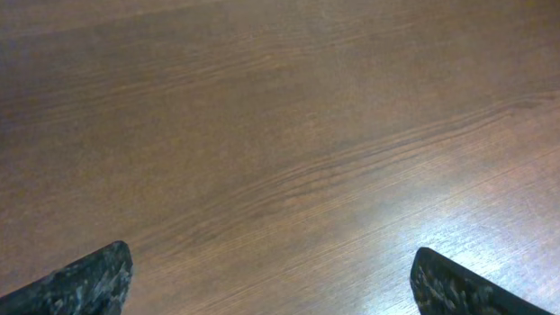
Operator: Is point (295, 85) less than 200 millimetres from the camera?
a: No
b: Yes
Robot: a
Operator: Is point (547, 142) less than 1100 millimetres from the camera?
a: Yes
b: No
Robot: a
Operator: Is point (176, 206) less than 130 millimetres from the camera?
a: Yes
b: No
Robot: b
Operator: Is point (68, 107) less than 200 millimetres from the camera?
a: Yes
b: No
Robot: b
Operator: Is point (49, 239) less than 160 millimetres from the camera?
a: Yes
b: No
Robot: b
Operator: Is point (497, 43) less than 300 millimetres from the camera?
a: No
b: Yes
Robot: a
